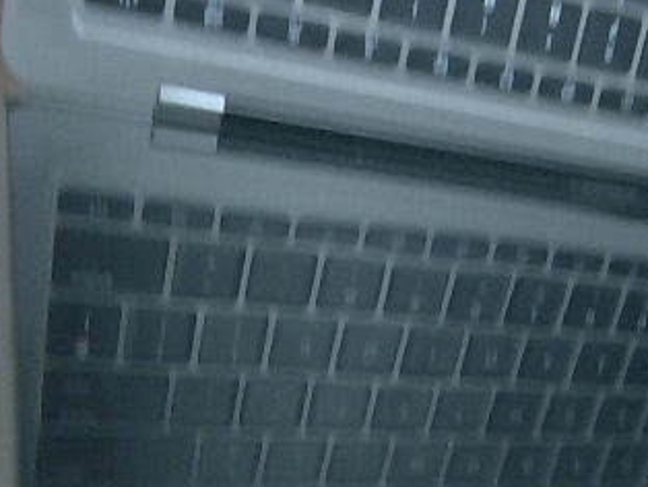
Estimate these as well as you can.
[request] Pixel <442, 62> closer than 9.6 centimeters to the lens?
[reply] No.
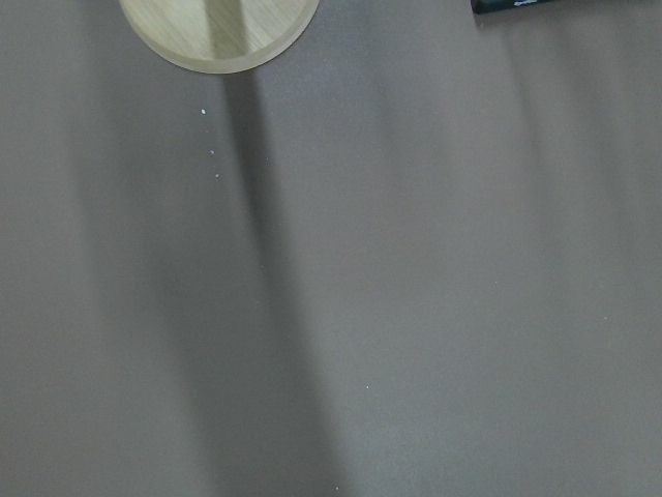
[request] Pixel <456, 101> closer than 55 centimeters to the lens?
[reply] Yes.
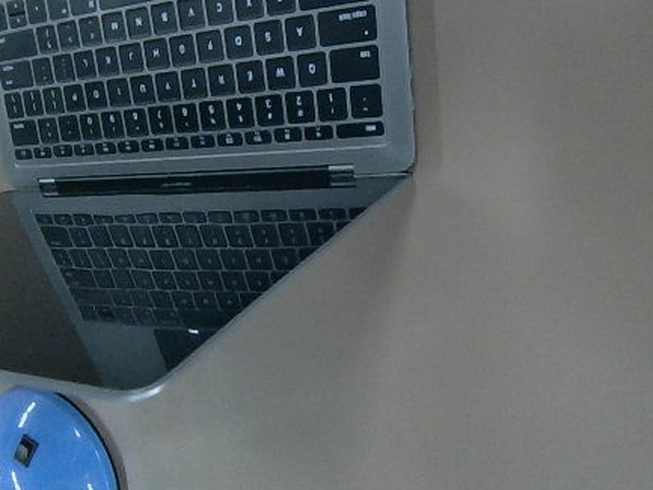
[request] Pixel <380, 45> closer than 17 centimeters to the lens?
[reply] No.
